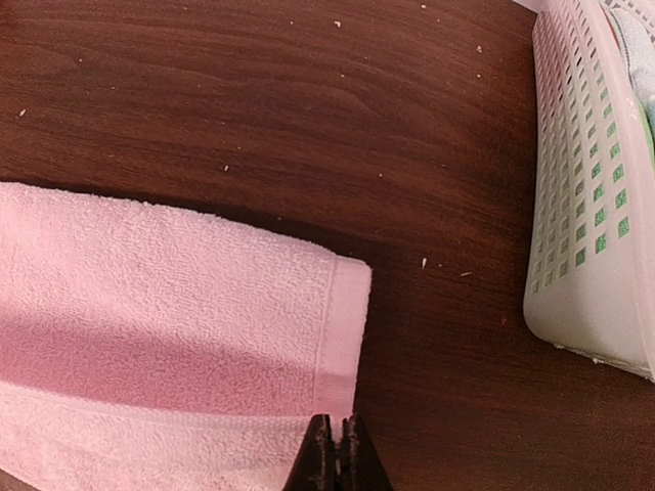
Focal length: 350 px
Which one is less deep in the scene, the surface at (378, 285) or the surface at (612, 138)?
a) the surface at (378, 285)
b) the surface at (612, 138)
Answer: b
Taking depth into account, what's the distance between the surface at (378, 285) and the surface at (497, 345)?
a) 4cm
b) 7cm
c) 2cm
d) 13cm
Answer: b
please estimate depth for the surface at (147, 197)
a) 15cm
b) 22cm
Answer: a
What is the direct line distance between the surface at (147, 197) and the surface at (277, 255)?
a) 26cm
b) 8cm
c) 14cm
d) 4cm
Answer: b
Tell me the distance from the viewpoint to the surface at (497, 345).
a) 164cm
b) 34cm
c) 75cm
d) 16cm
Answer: d
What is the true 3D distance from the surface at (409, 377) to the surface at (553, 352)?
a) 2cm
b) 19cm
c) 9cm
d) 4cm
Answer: c
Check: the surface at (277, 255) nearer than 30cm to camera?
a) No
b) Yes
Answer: b
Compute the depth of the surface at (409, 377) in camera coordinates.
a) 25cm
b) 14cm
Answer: b
